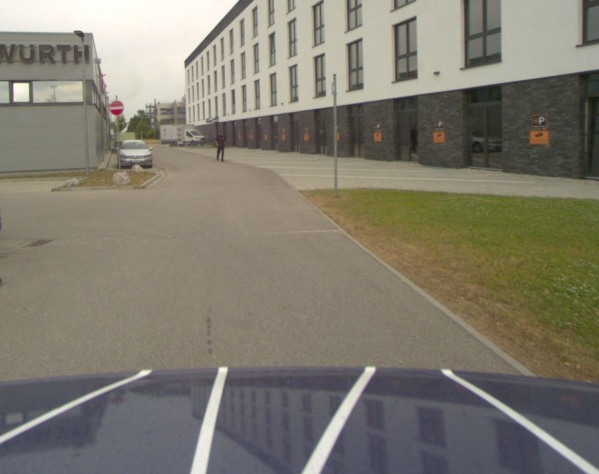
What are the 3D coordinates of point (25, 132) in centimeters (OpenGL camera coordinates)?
(-1267, 457, -1787)

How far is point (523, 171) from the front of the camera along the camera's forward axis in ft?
48.0

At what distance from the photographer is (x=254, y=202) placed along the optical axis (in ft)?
36.6

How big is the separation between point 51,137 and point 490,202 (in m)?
17.9

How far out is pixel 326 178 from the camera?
15.8m

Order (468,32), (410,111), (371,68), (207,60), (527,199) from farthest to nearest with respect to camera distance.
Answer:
(207,60)
(371,68)
(410,111)
(468,32)
(527,199)

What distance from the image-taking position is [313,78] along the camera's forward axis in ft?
87.7

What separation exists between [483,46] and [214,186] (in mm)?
10592

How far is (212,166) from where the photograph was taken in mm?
22205

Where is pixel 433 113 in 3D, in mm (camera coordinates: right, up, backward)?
(5152, 4883, -17680)

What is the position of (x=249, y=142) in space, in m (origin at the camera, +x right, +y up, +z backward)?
(-4.85, 8.92, -40.55)

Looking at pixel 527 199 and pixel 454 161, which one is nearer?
pixel 527 199

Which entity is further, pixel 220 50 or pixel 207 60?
pixel 207 60

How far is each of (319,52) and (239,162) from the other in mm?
8444

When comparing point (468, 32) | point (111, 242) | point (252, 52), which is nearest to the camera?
point (111, 242)

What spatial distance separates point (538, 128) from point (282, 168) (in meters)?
9.78

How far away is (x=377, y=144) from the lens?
21.5 m

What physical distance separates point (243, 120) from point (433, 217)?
35.5 meters

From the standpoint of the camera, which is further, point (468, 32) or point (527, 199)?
point (468, 32)

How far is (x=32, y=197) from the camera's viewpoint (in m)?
12.5

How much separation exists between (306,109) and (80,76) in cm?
1470

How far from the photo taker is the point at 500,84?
14.8 metres

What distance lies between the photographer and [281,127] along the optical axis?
3256 centimetres
